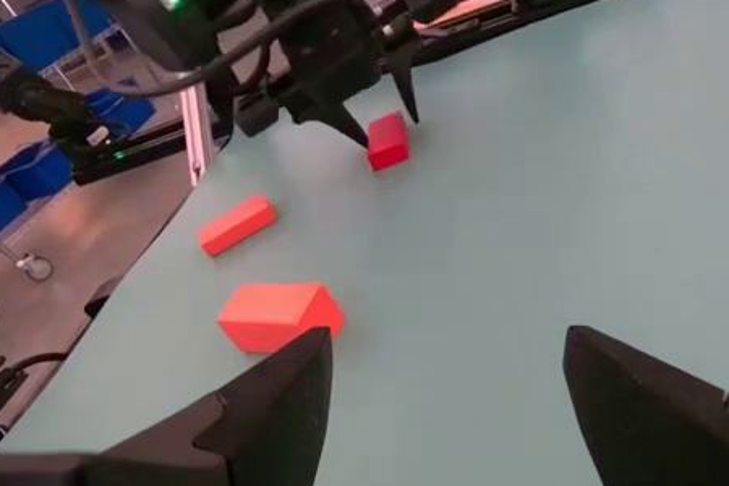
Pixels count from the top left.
Query: How much lateral travel brings the tool tip in line with the red block at column 271, row 311 (mm)?
Result: Left: 75 mm
Query: By how much should the gripper move forward to bring its tips level with the red block at column 271, row 311 (mm)?
Result: 142 mm
